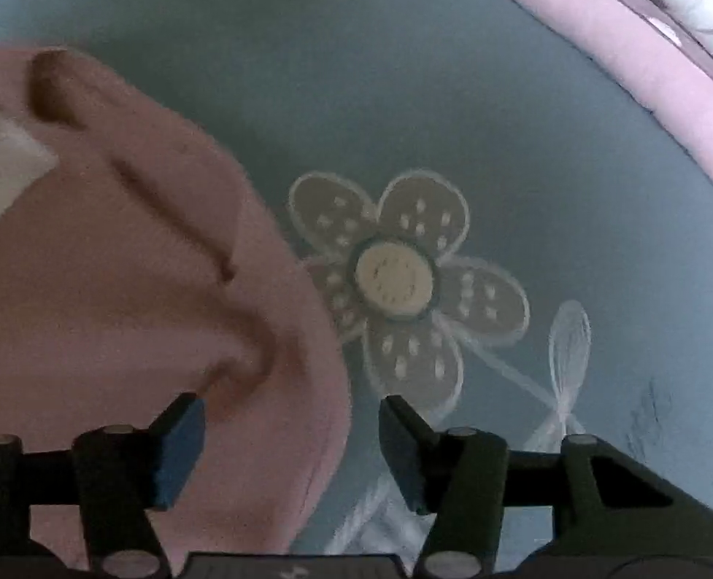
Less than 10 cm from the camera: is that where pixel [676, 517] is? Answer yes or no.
yes

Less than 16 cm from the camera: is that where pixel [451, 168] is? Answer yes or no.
no

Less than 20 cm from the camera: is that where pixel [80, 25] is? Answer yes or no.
no

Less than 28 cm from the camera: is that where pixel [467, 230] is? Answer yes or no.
no

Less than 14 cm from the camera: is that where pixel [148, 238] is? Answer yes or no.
no

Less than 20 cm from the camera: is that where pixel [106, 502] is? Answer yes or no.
yes

